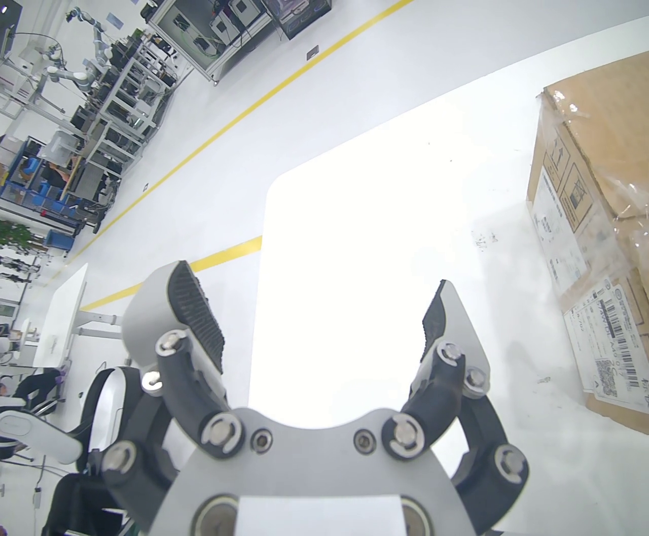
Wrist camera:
how far is it the tabletop @ (354,228) to the spot at (290,8)
Answer in a sentence.

Measured in 3D, the distance from the tabletop @ (354,228) to the spot at (290,8) is 2714 mm.

What's the z-distance of the spot at (476,53) from the camera? Answer in a sentence.

The z-distance from the camera to the spot at (476,53) is 1063 mm.

i need the depth for the tabletop @ (354,228)
Answer in a sentence.

The tabletop @ (354,228) lies at roughly 419 mm from the camera.

how far away is the spot at (305,61) from the camera in this shot
Answer in a sentence.

The estimated depth of the spot at (305,61) from the camera is 1869 mm.

In three-dimensional space, how far apart are the spot at (494,470) and the spot at (543,499)? Answer in a sentence.

The distance of the spot at (494,470) from the spot at (543,499) is about 281 mm.

which one closer to camera, the spot at (192,58) or the spot at (570,179)? Answer in a sentence.

The spot at (192,58) and the spot at (570,179) differ in depth, and the closer of them is the spot at (570,179).

